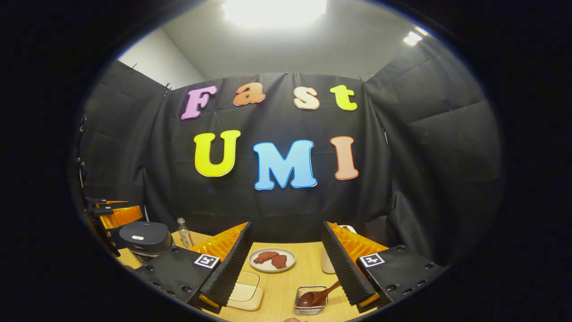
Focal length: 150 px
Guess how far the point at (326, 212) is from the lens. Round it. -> Looks like 79 centimetres.
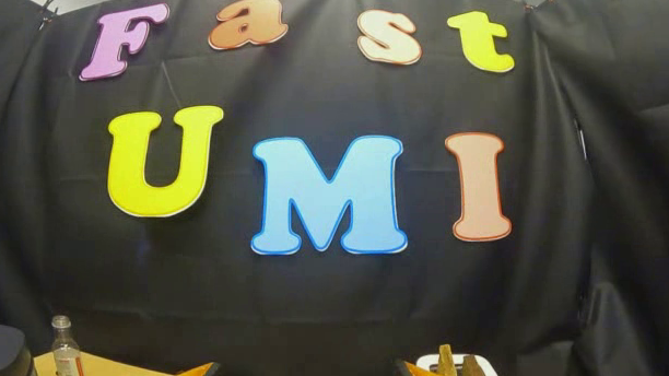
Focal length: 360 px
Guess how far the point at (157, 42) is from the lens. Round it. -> Looks like 86 centimetres.
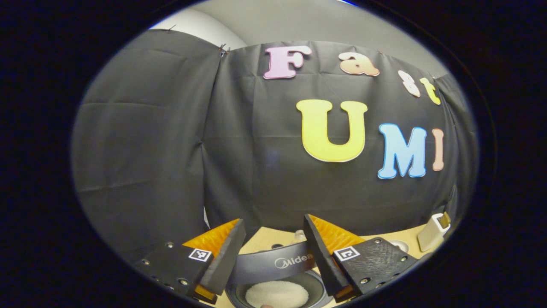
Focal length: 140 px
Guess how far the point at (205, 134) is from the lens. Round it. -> Looks like 75 centimetres.
